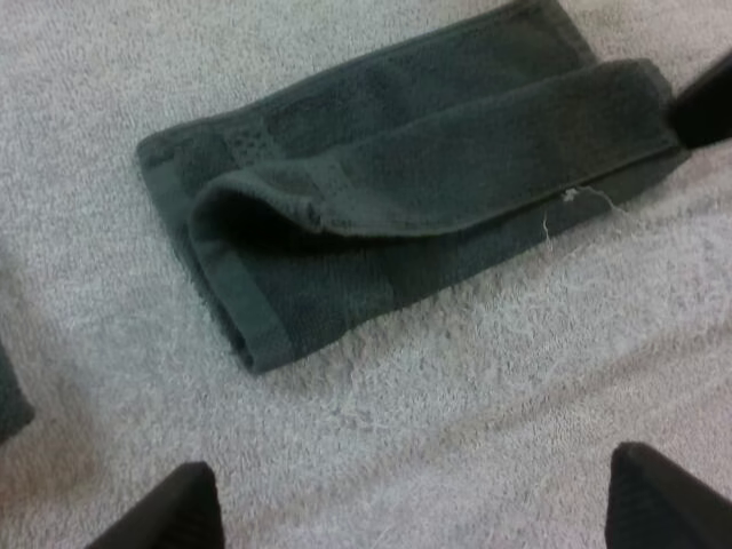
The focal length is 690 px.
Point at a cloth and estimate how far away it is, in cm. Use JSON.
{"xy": [332, 203], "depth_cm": 33.6}
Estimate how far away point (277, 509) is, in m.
0.293
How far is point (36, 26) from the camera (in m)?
0.329
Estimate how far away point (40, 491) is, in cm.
26.8
